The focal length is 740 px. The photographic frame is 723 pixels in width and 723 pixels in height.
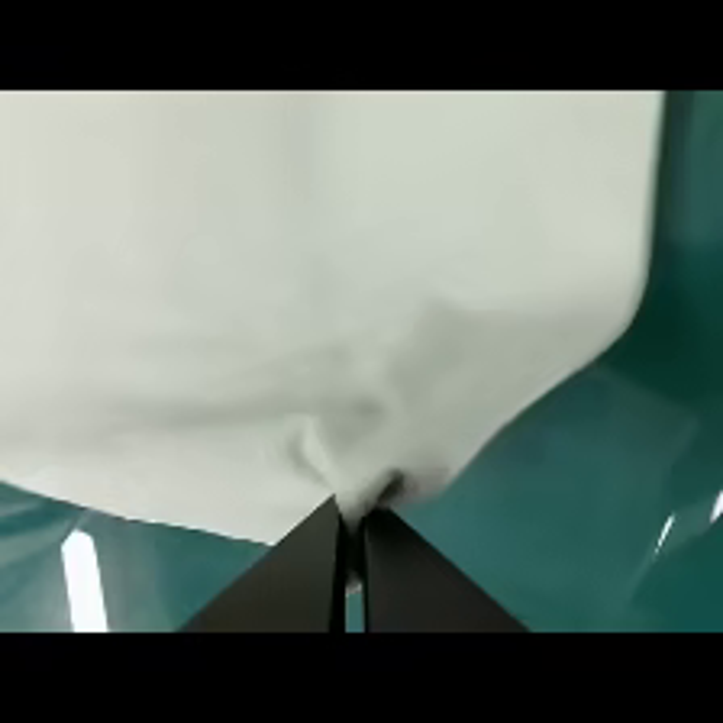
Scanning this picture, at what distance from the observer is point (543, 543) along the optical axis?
0.751ft

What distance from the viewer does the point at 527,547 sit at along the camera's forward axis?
232mm

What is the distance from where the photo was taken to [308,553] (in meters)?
0.133

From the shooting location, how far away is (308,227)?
0.740 feet

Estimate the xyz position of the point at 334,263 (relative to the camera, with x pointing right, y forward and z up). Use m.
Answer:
(0.006, 0.228, 0.043)

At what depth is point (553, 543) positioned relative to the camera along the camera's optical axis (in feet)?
0.746

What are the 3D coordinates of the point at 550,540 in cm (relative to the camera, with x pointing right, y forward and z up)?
(7.3, 22.7, -4.3)

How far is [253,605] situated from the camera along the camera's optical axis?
0.112 metres

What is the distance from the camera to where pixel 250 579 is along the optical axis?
0.122m

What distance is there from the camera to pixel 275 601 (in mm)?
113

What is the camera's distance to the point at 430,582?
11.9 cm

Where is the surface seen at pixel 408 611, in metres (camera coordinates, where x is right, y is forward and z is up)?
(0.014, 0.110, -0.031)
